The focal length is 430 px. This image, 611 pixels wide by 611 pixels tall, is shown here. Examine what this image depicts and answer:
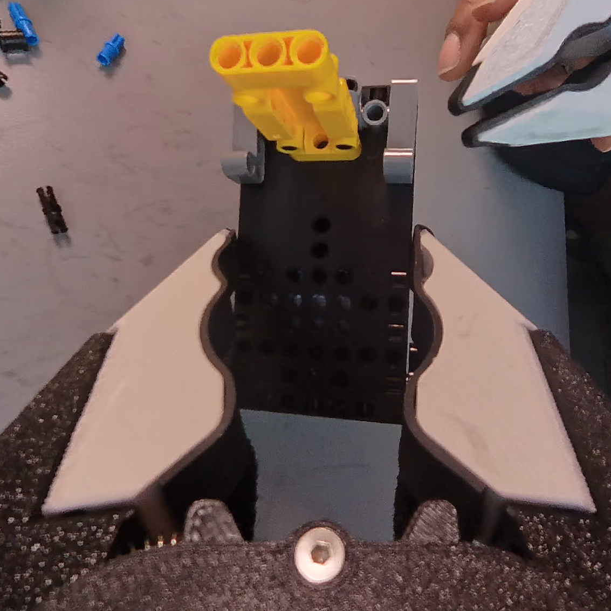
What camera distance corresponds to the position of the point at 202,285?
10.8 centimetres

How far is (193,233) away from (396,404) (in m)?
0.104

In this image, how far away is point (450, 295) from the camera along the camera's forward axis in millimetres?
102

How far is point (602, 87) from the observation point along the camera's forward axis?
123 mm

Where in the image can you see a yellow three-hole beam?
(285, 94)

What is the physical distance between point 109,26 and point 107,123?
0.046 metres

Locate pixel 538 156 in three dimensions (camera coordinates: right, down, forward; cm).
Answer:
(16.2, -10.4, 28.5)

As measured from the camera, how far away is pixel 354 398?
134 millimetres

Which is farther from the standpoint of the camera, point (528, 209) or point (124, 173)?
point (528, 209)

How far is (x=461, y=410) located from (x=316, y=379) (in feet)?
0.215

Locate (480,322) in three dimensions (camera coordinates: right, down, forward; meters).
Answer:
(0.039, 0.003, 0.094)

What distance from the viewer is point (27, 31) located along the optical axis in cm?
15.8

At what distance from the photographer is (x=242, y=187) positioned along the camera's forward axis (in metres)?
0.139

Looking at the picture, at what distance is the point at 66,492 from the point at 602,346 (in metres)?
0.305

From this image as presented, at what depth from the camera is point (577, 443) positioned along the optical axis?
2.71 inches

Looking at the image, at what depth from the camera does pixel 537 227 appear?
29.2 centimetres

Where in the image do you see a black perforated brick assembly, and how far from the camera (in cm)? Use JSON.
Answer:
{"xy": [318, 301], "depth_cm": 13.5}
